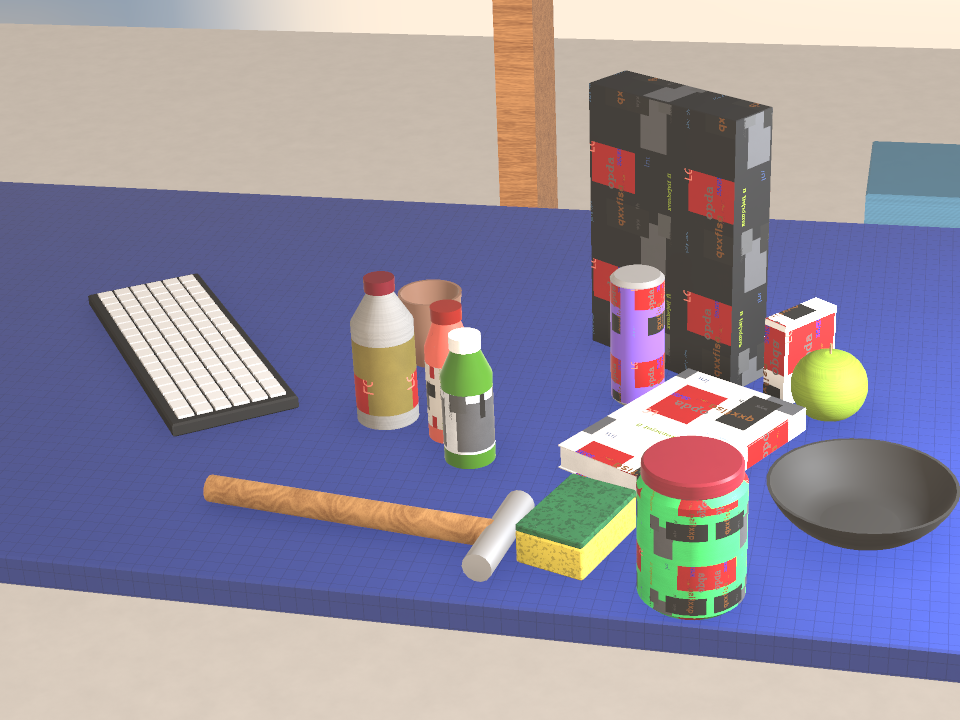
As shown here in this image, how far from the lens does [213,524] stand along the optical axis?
1.609m

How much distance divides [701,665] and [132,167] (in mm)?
2833

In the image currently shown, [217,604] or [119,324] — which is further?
[119,324]

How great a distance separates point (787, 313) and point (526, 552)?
1.325 feet

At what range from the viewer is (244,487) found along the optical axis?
161.9cm

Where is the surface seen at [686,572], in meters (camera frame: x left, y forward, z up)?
(-0.163, 1.418, -0.168)

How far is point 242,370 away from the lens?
1.849 meters

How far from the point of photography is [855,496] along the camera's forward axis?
1.598 m

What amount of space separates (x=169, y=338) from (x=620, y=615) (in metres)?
0.689

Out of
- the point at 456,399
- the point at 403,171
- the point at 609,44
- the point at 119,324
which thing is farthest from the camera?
the point at 609,44

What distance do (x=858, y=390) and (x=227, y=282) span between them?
77.4 cm

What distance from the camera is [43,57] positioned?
6.213 meters

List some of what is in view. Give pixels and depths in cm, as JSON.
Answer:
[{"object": "box", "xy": [795, 342], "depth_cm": 174.1}, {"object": "sponge", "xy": [576, 526], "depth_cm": 150.9}]

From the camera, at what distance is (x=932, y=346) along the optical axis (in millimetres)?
1872

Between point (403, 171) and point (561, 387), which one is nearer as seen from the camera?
point (561, 387)

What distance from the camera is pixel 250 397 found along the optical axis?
1.795 m

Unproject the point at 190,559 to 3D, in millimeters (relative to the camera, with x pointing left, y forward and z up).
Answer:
(251, 1558, -173)

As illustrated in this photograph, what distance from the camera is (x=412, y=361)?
1.743 m
